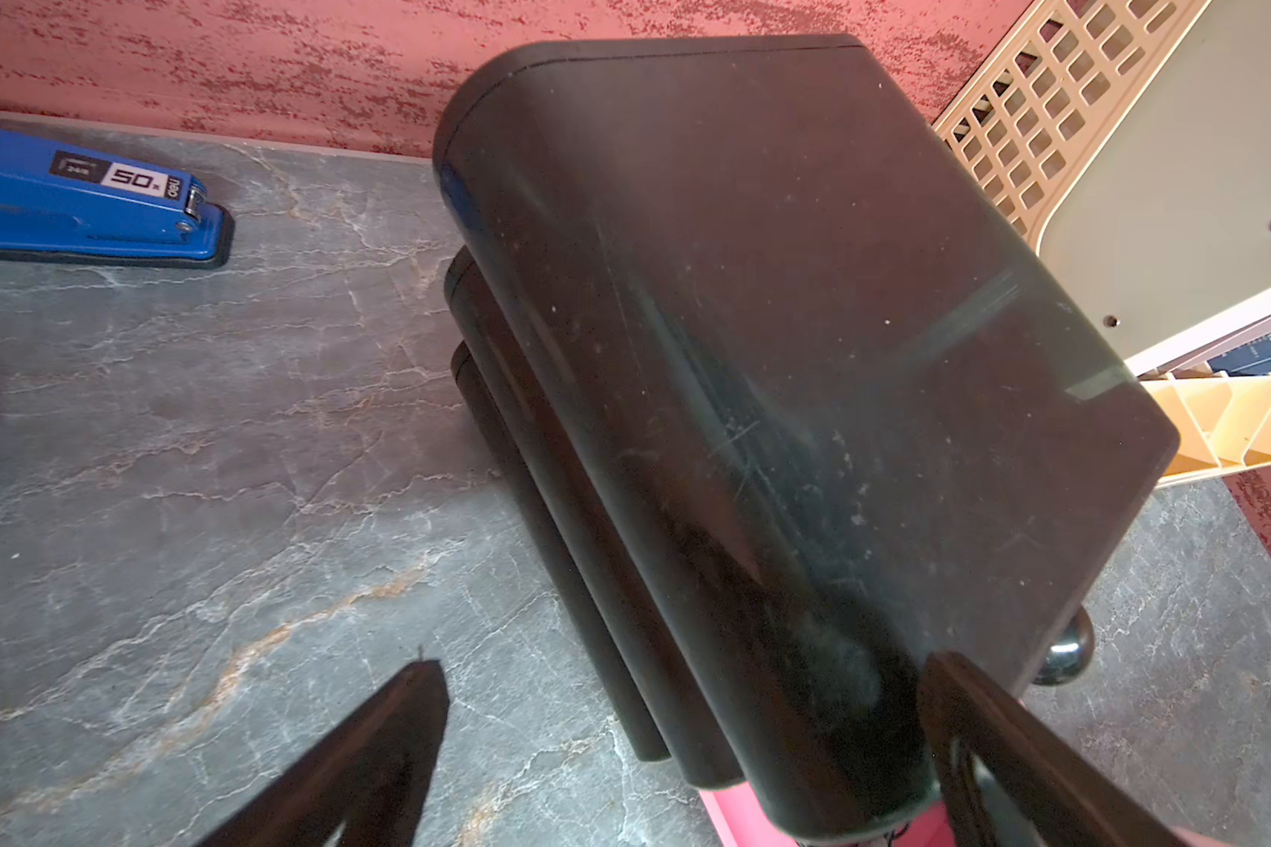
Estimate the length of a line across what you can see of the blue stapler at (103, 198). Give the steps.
Real size: about 5.0 cm
Edges: (100, 263), (106, 154)
Size in the image = sqrt((106 - 100)^2 + (263 - 154)^2) = 109 px
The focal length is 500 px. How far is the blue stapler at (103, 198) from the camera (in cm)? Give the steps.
Distance from the camera = focal length * real size / size in the image = 500 * 5.0 / 109 = 22.9 cm
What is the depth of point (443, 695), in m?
0.096
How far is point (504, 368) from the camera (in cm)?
18.4
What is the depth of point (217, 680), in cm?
19.9
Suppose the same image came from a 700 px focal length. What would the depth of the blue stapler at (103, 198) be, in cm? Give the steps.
Distance from the camera = focal length * real size / size in the image = 700 * 5.0 / 109 = 32.1 cm
